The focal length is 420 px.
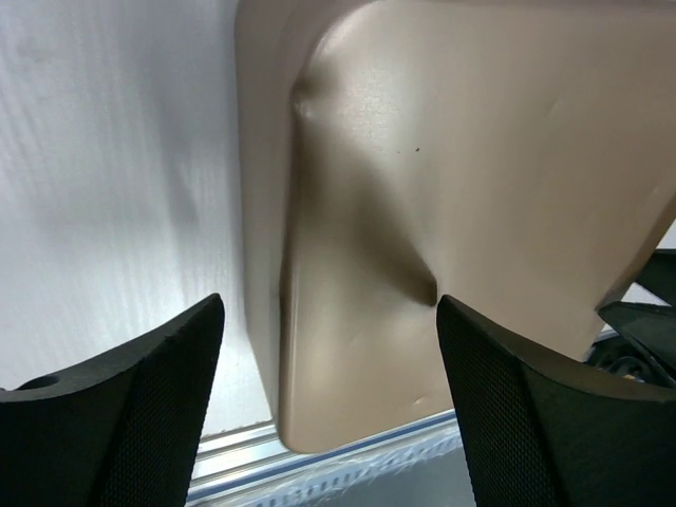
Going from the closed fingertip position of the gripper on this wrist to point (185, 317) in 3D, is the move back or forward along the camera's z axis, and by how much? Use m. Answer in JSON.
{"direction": "back", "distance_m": 0.029}

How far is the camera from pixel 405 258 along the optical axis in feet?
0.434

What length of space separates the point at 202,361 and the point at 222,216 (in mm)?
68

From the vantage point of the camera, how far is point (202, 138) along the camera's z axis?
0.150 metres

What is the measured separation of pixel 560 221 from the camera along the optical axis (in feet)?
0.505

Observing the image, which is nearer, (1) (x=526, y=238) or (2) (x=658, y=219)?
(1) (x=526, y=238)

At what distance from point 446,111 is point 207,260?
0.119m

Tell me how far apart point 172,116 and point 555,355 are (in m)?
0.136

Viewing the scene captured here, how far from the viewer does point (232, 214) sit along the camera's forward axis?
17.2cm

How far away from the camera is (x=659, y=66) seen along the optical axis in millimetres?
129

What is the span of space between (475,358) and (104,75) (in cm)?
13.8

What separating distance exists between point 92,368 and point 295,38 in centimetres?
8.2

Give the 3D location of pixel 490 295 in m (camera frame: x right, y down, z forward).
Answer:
(0.060, 0.016, 0.163)

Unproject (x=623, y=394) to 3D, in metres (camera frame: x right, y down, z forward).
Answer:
(0.043, 0.021, 0.062)

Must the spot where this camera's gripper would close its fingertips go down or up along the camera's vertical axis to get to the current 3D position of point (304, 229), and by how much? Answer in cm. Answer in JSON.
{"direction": "up", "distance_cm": 2.5}

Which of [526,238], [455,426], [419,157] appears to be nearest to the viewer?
[419,157]

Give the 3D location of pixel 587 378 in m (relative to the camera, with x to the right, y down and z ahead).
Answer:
(0.046, 0.023, 0.075)

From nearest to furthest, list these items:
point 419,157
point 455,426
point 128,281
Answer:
point 419,157, point 128,281, point 455,426

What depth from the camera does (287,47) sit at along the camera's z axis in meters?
0.092

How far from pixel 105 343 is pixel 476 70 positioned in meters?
0.184

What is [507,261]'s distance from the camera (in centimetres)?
15.5

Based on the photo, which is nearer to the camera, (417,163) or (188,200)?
(417,163)

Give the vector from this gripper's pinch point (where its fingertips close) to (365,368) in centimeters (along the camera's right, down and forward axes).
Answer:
(1.4, 2.5, 1.0)

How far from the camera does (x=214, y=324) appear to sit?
0.450 ft

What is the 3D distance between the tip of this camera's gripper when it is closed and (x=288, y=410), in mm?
46

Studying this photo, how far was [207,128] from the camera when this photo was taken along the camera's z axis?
14.8cm

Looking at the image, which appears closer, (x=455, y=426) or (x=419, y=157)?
(x=419, y=157)
